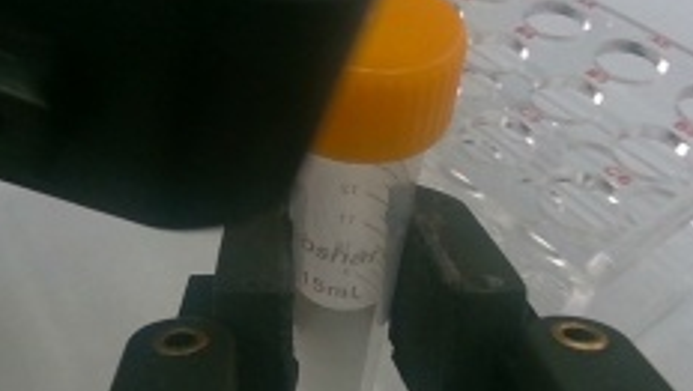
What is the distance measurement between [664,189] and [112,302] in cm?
15.7

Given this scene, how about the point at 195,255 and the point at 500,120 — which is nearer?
the point at 500,120

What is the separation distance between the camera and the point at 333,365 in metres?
0.094

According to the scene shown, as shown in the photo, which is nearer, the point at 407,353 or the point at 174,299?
the point at 407,353

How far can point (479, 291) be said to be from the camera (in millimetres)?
74

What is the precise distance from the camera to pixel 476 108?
0.160m

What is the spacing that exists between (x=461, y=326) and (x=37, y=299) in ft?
0.560

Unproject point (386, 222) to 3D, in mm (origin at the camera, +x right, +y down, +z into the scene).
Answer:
(4, 3, 75)

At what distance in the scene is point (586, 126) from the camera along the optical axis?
0.156 m

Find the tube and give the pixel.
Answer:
(356, 261)

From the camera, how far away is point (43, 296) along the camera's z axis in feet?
0.662

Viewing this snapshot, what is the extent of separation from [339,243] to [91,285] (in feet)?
0.510

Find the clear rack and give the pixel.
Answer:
(622, 114)

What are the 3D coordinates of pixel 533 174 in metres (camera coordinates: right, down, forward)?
(0.040, -0.004, 0.146)

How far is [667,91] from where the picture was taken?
164mm

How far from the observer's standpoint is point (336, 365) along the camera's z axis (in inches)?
3.69

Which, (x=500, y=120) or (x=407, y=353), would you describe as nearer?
(x=407, y=353)

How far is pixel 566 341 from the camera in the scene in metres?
0.074
